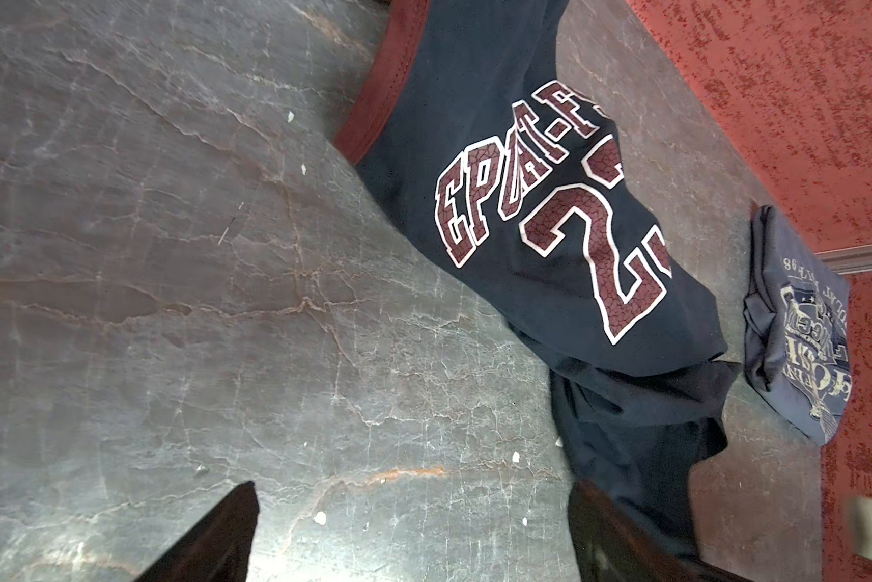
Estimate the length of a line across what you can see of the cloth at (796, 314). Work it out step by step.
True size ≈ 26.9 cm
Edges: (796, 232), (798, 428)
Size in pixels = √((798 - 796)² + (428 - 232)²) = 196 px
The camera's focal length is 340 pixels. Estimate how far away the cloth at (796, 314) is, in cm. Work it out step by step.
Distance = focal length · true size / size in pixels = 340 · 26.9 / 196 = 46.7 cm
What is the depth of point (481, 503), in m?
0.238
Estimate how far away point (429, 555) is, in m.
0.216
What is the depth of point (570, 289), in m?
0.236
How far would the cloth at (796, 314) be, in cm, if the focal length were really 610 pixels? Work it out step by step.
Distance = focal length · true size / size in pixels = 610 · 26.9 / 196 = 83.7 cm
